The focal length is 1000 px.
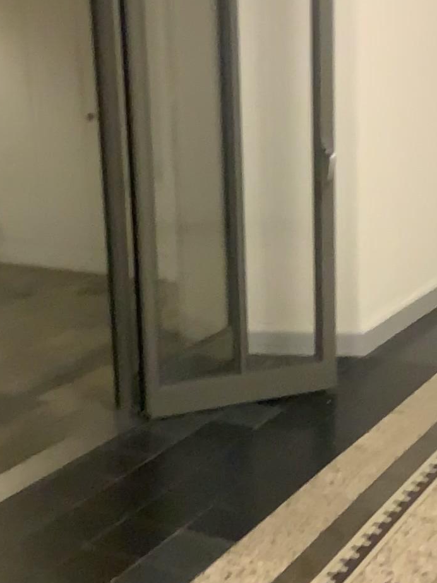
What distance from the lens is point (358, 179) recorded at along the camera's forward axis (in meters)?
4.50

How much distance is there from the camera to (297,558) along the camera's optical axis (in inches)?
114

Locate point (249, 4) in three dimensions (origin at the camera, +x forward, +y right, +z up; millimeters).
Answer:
(4403, 138, 1272)

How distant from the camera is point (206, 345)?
4426mm

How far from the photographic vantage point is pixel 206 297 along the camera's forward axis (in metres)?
4.75

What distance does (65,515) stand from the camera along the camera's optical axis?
3201mm

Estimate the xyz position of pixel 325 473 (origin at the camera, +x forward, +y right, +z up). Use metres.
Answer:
(3.43, 0.37, -0.62)

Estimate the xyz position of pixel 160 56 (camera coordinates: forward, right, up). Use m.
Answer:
(4.71, -0.27, 1.10)

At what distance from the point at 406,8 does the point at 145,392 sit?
2.18m

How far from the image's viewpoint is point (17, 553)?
2988mm

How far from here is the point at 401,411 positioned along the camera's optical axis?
392cm

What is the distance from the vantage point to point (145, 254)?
434 cm

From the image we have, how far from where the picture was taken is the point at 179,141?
4.78 metres
